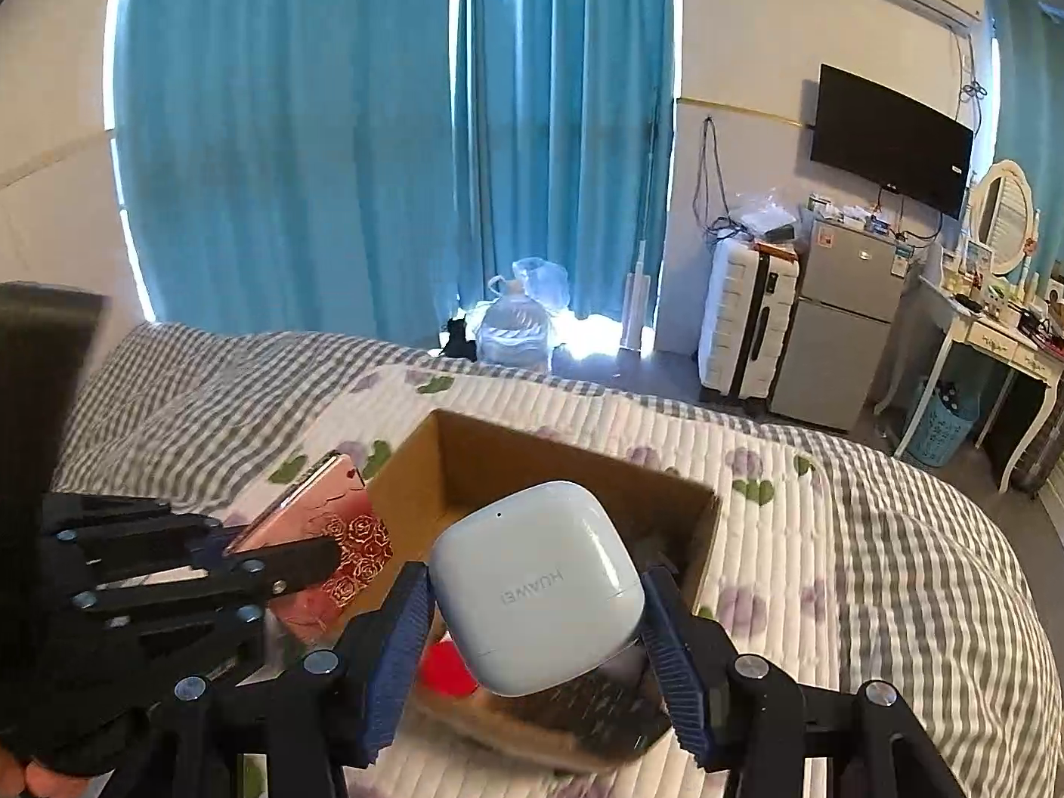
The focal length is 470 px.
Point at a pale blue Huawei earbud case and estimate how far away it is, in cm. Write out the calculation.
Location: (537, 586)
Edges: (450, 631), (625, 546)
Size in pixels = √((625 - 450)² + (631 - 546)²) = 195 px
True size ≈ 4.6 cm
Depth = focal length × true size / size in pixels = 470 × 4.6 / 195 = 11.1 cm
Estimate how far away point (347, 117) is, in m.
1.084
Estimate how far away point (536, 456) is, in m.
0.338
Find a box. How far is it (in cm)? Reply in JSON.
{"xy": [477, 442], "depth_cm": 35.3}
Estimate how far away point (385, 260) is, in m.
1.524
